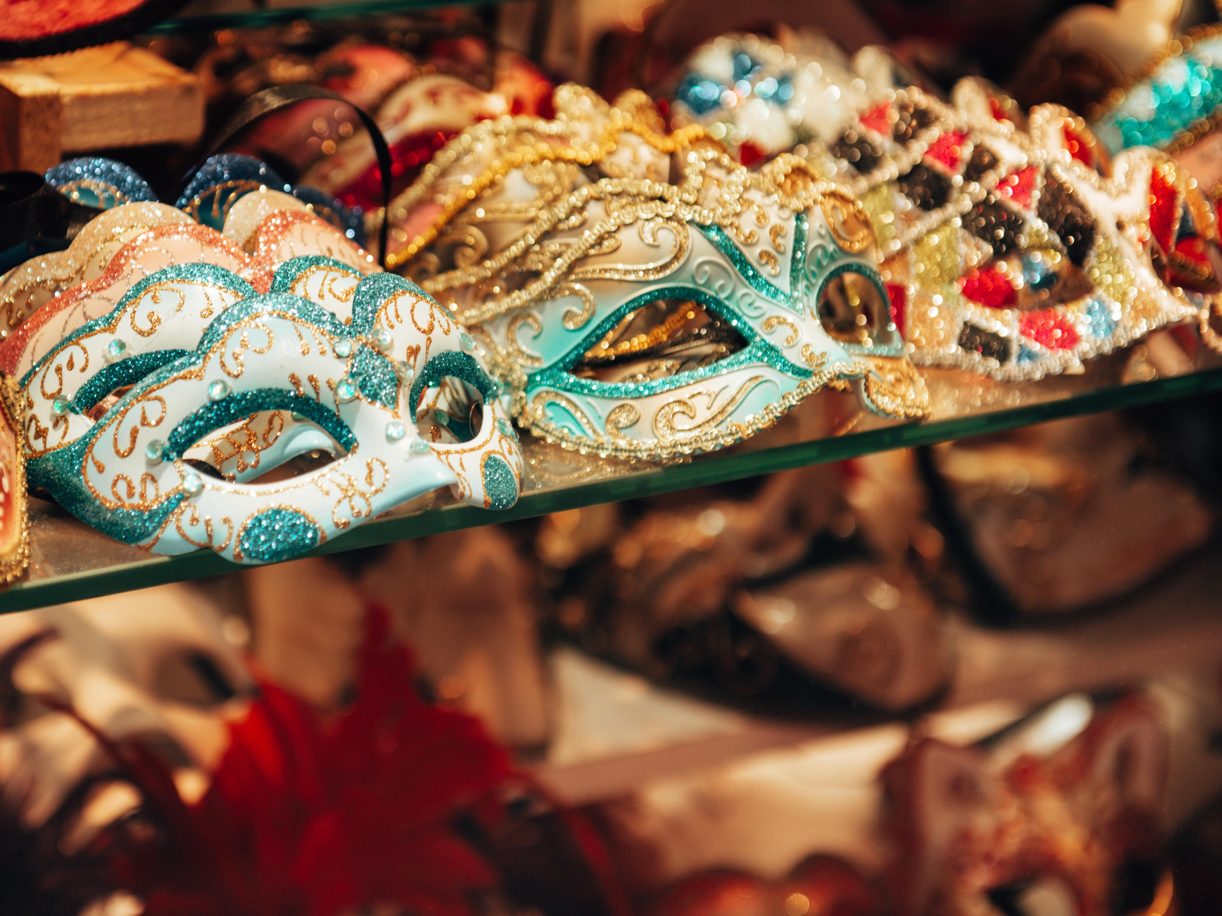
How far does the teal and white mask at pixel column 264, row 408 lie from the point of view of this shot?

Around 50.8 cm.

